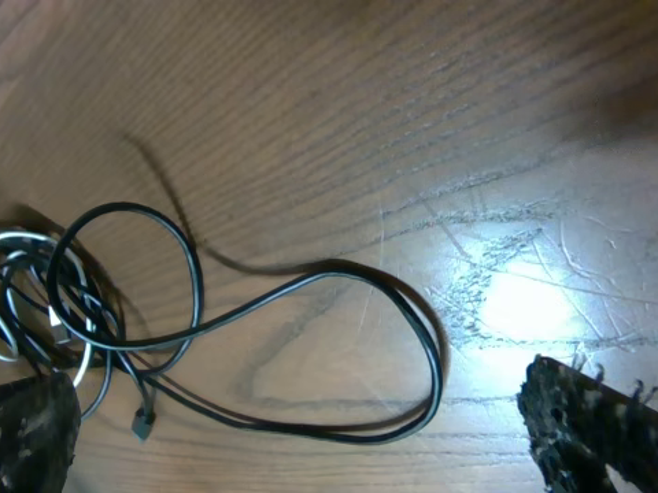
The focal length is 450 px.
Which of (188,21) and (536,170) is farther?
(188,21)

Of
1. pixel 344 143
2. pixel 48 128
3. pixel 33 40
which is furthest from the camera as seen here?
pixel 48 128

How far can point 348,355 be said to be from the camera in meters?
0.212

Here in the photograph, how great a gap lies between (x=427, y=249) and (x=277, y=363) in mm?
108

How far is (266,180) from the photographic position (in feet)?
0.639

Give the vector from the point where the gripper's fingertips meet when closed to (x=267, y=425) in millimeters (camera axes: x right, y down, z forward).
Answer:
(-27, 71, 166)

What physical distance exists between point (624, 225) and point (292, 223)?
4.70 inches

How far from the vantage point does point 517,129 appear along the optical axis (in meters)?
0.146

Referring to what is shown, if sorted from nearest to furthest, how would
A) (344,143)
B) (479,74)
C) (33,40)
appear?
1. (479,74)
2. (344,143)
3. (33,40)

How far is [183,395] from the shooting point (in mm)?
289

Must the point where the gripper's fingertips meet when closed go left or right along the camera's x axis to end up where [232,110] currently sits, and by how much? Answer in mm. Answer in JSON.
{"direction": "left", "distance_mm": 33}

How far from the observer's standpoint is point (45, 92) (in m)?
0.236

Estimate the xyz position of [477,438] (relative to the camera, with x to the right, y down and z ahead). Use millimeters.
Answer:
(64, 83, 198)

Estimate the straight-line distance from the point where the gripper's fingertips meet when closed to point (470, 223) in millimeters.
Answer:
101

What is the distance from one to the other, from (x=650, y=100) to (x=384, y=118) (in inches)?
3.00

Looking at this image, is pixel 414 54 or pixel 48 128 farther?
pixel 48 128

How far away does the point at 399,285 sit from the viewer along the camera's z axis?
0.186 meters

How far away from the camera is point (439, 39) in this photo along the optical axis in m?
0.146

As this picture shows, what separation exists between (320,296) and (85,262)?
17.4 centimetres

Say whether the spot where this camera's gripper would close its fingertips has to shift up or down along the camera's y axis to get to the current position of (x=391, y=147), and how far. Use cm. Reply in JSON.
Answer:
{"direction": "up", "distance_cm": 7.1}

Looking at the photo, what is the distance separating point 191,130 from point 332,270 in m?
0.092

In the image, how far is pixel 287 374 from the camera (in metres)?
0.236

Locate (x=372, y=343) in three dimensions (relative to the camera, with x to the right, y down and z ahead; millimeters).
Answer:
(19, 44, 204)

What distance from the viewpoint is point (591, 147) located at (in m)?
0.140

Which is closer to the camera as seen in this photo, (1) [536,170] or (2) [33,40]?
(1) [536,170]

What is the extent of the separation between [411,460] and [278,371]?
7.9cm

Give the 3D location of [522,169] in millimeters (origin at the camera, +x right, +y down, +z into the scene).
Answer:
(63, -25, 150)
